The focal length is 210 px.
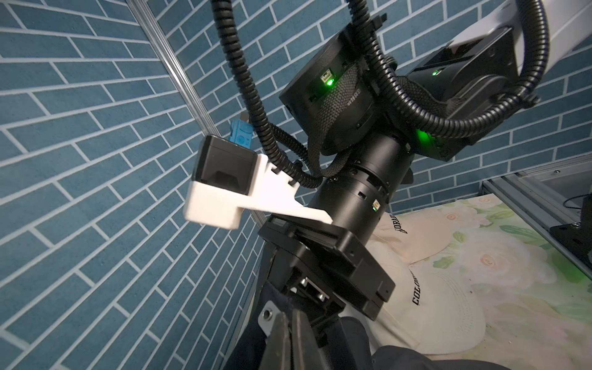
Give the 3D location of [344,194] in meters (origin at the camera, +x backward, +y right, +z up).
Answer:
(-0.155, 0.041, 0.003)

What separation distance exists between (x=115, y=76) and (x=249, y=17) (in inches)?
13.59

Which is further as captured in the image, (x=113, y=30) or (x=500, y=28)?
(x=113, y=30)

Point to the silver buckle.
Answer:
(267,315)

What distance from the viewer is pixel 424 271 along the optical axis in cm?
47.6

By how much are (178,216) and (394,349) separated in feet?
1.73

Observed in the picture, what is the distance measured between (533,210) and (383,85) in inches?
24.88

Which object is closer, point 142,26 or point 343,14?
point 343,14

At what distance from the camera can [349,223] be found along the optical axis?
0.486 feet

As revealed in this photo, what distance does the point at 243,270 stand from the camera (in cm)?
70.8

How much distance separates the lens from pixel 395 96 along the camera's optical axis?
130 mm

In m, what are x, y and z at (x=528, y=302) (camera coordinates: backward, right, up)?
(-0.364, 0.422, -0.169)

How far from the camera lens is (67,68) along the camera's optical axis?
393mm

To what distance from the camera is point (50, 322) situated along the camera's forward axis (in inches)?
11.78

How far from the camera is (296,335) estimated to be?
2.93 inches

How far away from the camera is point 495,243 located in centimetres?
46.5

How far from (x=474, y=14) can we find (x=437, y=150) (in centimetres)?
53.7
